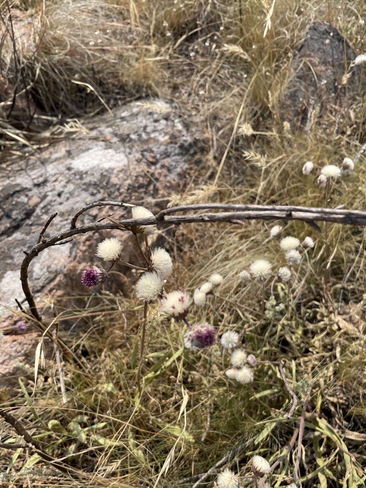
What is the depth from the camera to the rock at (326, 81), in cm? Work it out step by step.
Edges: (321, 21), (321, 113)
Real size across the view ≈ 12.8 cm
Size in pixels = 113 - 21 = 92 px
Focal length ≈ 460 px
Distance = focal length · real size / size in pixels = 460 · 12.8 / 92 = 64.0 cm
